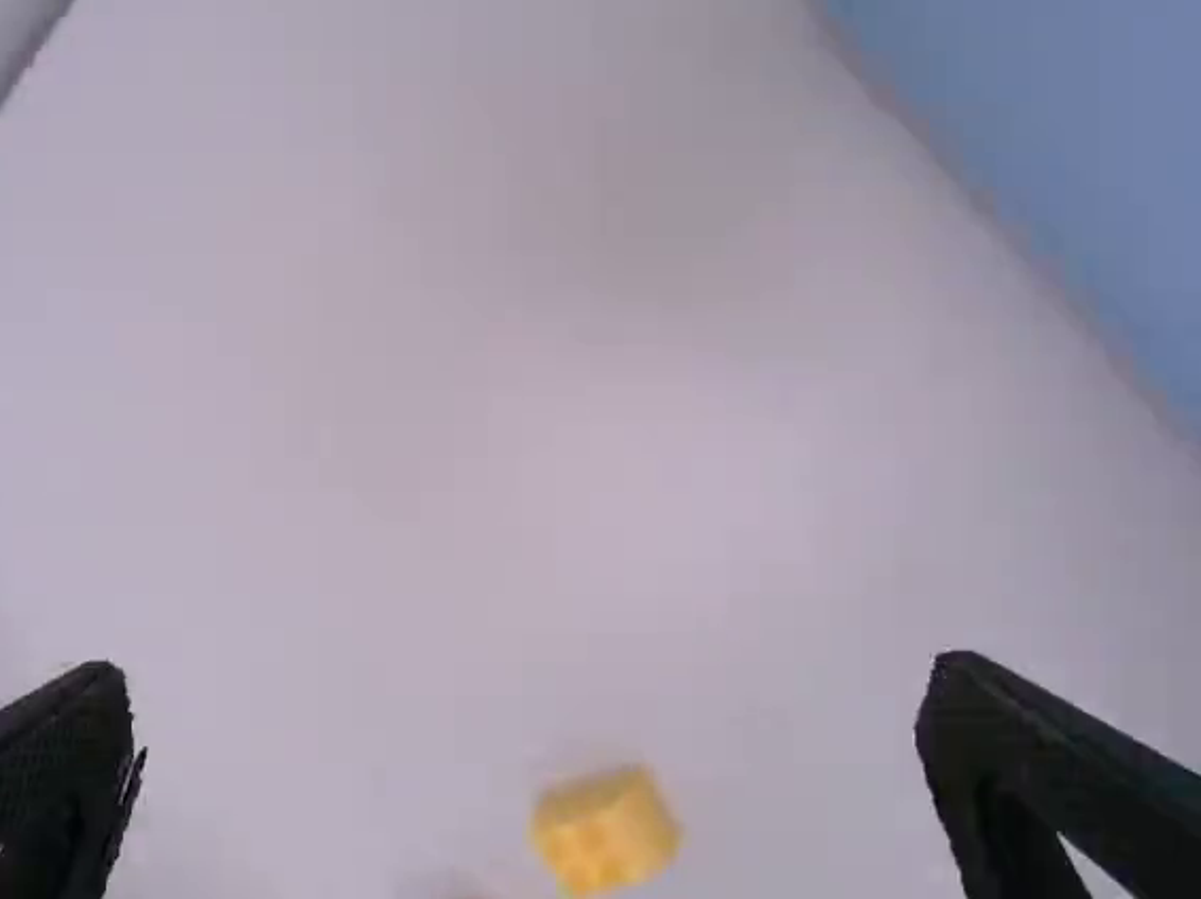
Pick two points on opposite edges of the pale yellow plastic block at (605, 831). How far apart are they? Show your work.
Actual size ≈ 5.1 cm
Edge pixels: (546, 861), (664, 802)
Size in the image = √((664 - 546)² + (861 - 802)²) = 132 px
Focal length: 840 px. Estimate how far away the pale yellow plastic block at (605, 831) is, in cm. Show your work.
Distance from the camera = focal length · actual size / size in the image = 840 · 5.1 / 132 = 32.5 cm
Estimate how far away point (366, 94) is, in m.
0.281
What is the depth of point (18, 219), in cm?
32.5
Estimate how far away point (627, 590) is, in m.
0.305
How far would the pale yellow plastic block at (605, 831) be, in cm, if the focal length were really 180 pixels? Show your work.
Distance from the camera = focal length · actual size / size in the image = 180 · 5.1 / 132 = 7.0 cm
